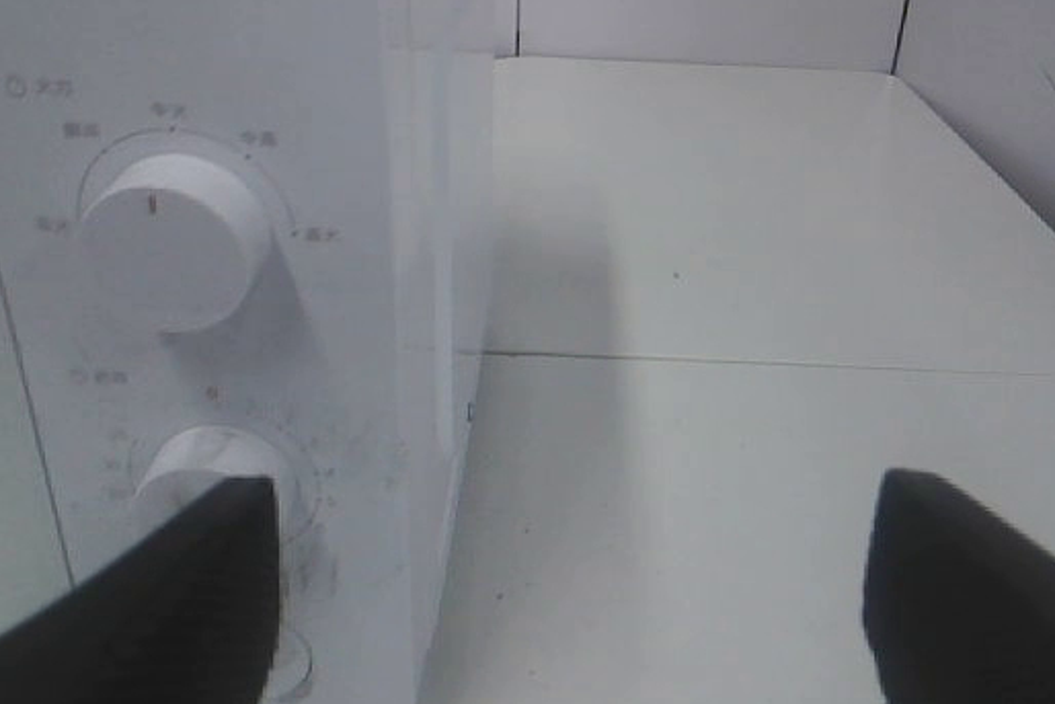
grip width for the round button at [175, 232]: 3.6 centimeters
